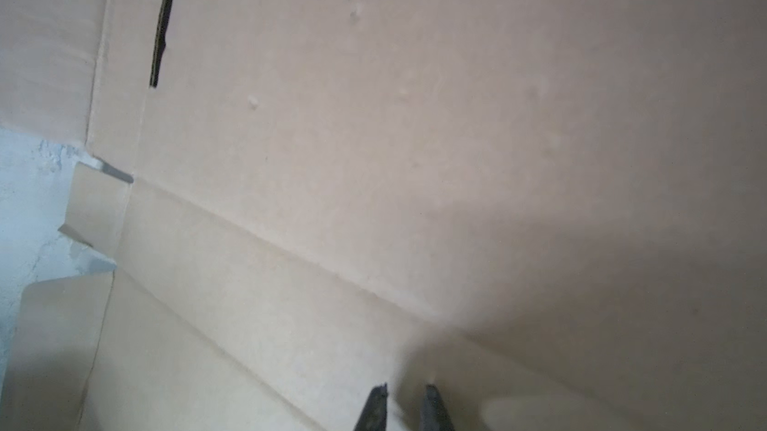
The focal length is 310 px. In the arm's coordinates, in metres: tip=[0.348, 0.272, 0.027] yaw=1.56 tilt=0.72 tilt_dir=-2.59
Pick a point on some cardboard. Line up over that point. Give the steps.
Cardboard: at (445, 151)
Spot straight below the gripper: (411, 398)
Offset right in the picture ≈ 0.016 m
Offset up in the picture ≈ 0.073 m
Picture right, in the arm's axes = (cos(yaw), sin(yaw)) = (cos(1.56), sin(1.56)) = (0.011, 1.000)
Picture up, in the arm's axes = (-sin(yaw), cos(yaw)) = (-1.000, 0.011)
Move = offset right × picture right + offset up × picture up = 0.016 × (0.011, 1.000) + 0.073 × (-1.000, 0.011) = (-0.073, 0.017) m
Target = tip + move = (0.348, 0.272) + (-0.073, 0.017) = (0.275, 0.289) m
Distance to move = √((-0.073)² + 0.017²) = 0.075 m
Lined up before moving (within 0.02 m)? 0.075 ≥ 0.02, so no
